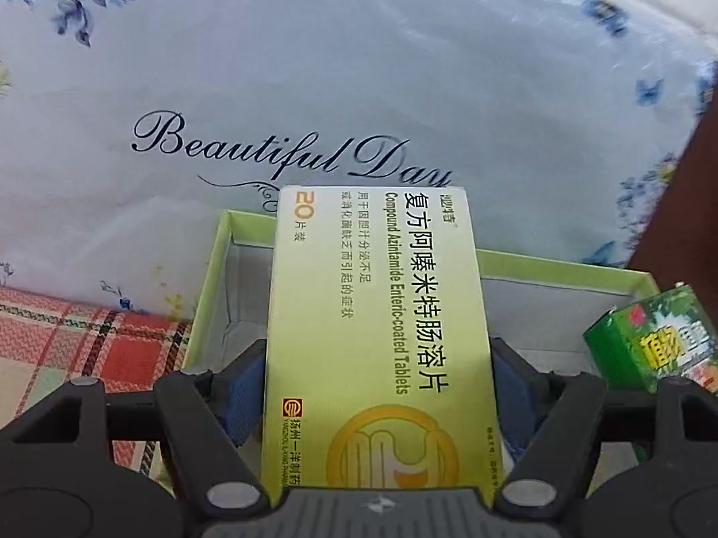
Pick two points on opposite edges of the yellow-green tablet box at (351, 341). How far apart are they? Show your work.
Real size ≈ 6.1 cm
Endpoints: (266, 340), (489, 345)
Size in the image = √((489 − 266)² + (345 − 340)²) = 223 px
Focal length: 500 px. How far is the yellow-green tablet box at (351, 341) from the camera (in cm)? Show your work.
Depth = focal length × real size ÷ size in the image = 500 × 6.1 ÷ 223 = 13.7 cm
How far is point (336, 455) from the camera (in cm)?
11.7
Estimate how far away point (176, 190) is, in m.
0.263
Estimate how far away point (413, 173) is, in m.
0.272
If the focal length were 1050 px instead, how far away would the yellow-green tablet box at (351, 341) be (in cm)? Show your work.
Depth = focal length × real size ÷ size in the image = 1050 × 6.1 ÷ 223 = 28.7 cm
